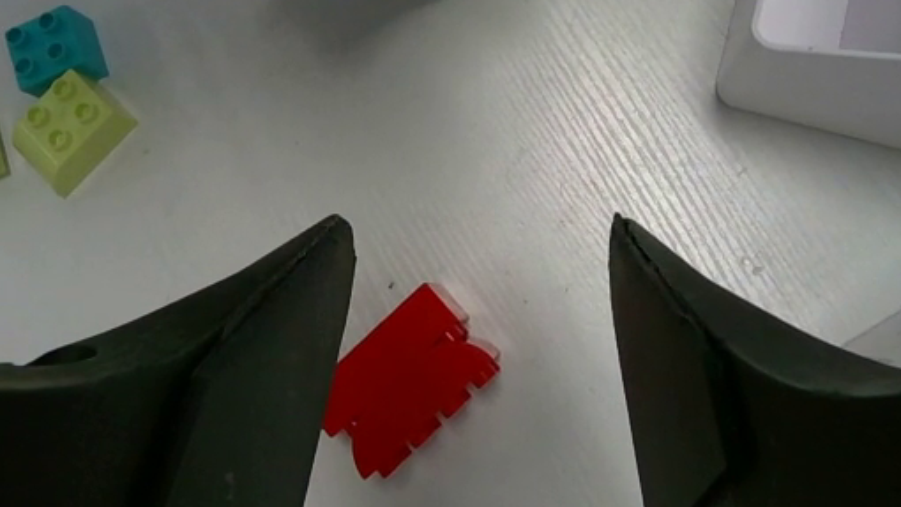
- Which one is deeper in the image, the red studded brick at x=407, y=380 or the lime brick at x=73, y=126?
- the lime brick
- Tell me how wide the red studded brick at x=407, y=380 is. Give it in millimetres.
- 58 millimetres
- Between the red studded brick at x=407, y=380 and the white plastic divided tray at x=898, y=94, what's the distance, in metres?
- 0.198 metres
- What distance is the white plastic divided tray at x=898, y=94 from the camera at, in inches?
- 9.0 inches
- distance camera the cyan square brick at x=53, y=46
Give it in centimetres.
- 31.1 centimetres
